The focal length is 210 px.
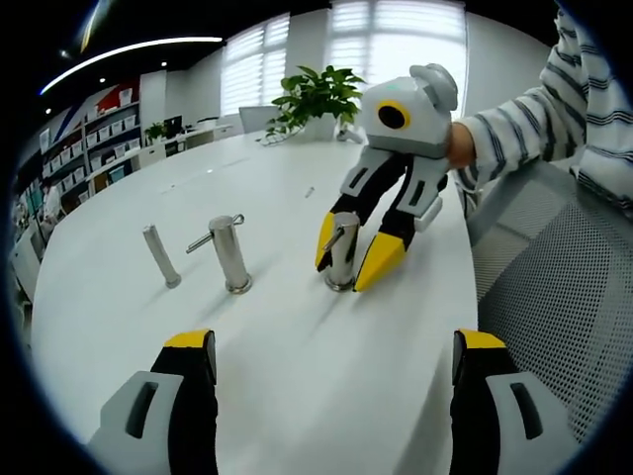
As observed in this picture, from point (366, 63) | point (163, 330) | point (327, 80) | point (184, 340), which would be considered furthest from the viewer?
point (366, 63)

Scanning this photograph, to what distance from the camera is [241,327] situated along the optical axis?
13.8 centimetres

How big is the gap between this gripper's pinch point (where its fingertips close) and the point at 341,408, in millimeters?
45

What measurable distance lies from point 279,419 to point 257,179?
398mm

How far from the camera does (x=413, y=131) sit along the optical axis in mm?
139

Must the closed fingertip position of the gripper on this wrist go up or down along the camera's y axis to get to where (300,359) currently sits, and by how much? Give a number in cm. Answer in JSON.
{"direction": "down", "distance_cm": 2.0}

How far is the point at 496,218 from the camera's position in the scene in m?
0.249

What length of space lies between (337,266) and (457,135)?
0.585 ft

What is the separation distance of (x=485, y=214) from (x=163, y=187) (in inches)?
26.37

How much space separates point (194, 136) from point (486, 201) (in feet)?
12.287

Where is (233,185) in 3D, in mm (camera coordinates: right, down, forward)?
(-187, -109, 365)

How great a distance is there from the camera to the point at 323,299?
0.167 m

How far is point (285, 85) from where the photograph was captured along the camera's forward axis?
724 mm

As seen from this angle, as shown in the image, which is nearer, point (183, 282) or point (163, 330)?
point (163, 330)

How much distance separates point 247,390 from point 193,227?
227 millimetres

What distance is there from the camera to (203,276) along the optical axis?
17.4cm

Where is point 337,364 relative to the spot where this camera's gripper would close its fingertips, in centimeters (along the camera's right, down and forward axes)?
(0.1, 2.2, 0.6)

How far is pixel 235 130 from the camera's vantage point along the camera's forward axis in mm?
2982

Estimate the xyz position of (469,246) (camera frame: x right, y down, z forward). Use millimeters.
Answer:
(188, 7, 239)

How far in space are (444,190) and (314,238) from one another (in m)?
0.350

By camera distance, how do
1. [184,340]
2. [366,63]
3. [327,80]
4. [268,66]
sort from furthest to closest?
[268,66]
[366,63]
[327,80]
[184,340]

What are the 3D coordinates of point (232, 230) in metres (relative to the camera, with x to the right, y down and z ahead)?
(-0.070, -0.009, 0.138)

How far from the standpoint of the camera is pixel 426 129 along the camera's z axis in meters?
0.131

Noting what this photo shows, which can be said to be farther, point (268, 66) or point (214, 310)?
point (268, 66)

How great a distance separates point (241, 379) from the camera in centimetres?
10.5

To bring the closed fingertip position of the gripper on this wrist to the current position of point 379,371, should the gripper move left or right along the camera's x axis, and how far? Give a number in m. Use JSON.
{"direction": "right", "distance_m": 0.029}

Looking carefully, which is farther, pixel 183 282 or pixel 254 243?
pixel 254 243
